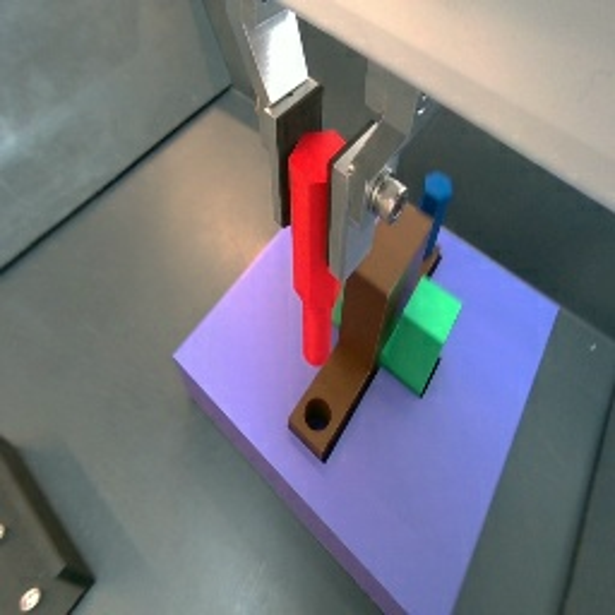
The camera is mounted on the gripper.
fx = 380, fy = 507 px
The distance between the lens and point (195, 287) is 39 cm.
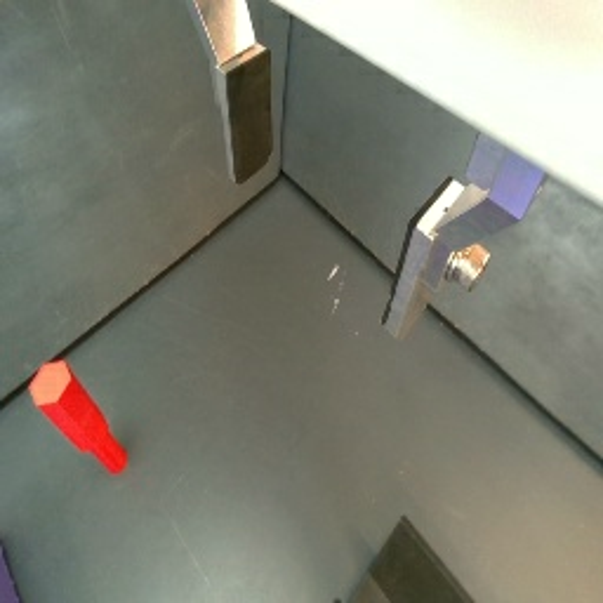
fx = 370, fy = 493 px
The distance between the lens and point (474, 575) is 25 cm.
